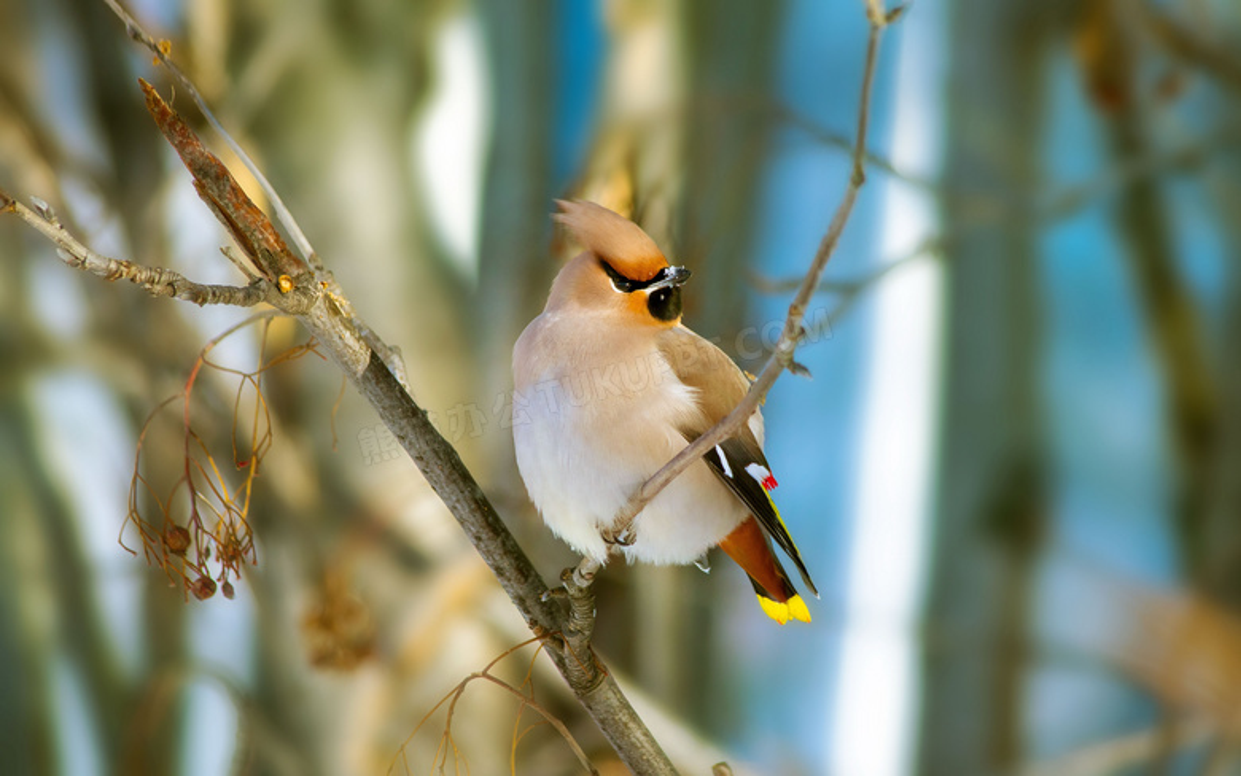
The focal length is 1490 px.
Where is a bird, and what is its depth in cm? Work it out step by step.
Position in the image: (640, 417)
Edge pixels: (557, 201), (783, 624)
Apparent size = √((783 - 557)² + (624 - 201)²) = 480 px
True size ≈ 17.0 cm
Depth = focal length · true size / apparent size = 1490 · 17.0 / 480 = 52.8 cm
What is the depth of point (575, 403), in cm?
52.7
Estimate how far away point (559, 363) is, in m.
0.53
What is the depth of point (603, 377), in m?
0.53
